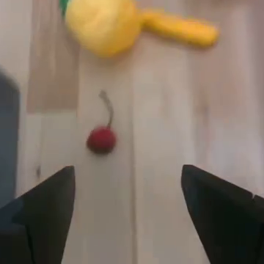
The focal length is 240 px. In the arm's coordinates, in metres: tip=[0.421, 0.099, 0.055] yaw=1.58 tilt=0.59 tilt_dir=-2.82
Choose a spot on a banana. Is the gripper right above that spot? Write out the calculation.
Banana: at (179, 28)
Going straight down, the gripper lands at: (139, 176)
Offset right in the image ≈ 0.033 m
Offset up in the image ≈ 0.108 m
Image right, in the arm's axes = (cos(yaw), sin(yaw)) = (cos(1.58), sin(1.58)) = (-0.009, 1.000)
Image up, in the arm's axes = (-sin(yaw), cos(yaw)) = (-1.000, -0.009)
Move = offset right × image right + offset up × image up = 0.033 × (-0.009, 1.000) + 0.108 × (-1.000, -0.009) = (-0.108, 0.032) m
New position = tip + move = (0.421, 0.099) + (-0.108, 0.032) = (0.313, 0.131) m
Length of the move = √((-0.108)² + 0.032²) = 0.113 m
Lined up (within 0.02 m)? 0.113 ≥ 0.02, so no
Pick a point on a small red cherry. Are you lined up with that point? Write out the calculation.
Small red cherry: at (102, 139)
Going straight down, the gripper lands at: (139, 176)
Offset right in the image ≈ -0.026 m
Offset up in the image ≈ 0.026 m
Image right, in the arm's axes = (cos(yaw), sin(yaw)) = (cos(1.58), sin(1.58)) = (-0.009, 1.000)
Image up, in the arm's axes = (-sin(yaw), cos(yaw)) = (-1.000, -0.009)
Move = offset right × image right + offset up × image up = -0.026 × (-0.009, 1.000) + 0.026 × (-1.000, -0.009) = (-0.026, -0.026) m
New position = tip + move = (0.421, 0.099) + (-0.026, -0.026) = (0.395, 0.073) m
Length of the move = √((-0.026)² + (-0.026)²) = 0.037 m
Lined up (within 0.02 m)? 0.037 ≥ 0.02, so no
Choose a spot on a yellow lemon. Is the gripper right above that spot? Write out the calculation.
Yellow lemon: at (104, 25)
Going straight down, the gripper lands at: (139, 176)
Offset right in the image ≈ -0.016 m
Offset up in the image ≈ 0.093 m
Image right, in the arm's axes = (cos(yaw), sin(yaw)) = (cos(1.58), sin(1.58)) = (-0.009, 1.000)
Image up, in the arm's axes = (-sin(yaw), cos(yaw)) = (-1.000, -0.009)
Move = offset right × image right + offset up × image up = -0.016 × (-0.009, 1.000) + 0.093 × (-1.000, -0.009) = (-0.093, -0.017) m
New position = tip + move = (0.421, 0.099) + (-0.093, -0.017) = (0.328, 0.082) m
Length of the move = √((-0.093)² + (-0.017)²) = 0.095 m
Lined up (within 0.02 m)? 0.095 ≥ 0.02, so no
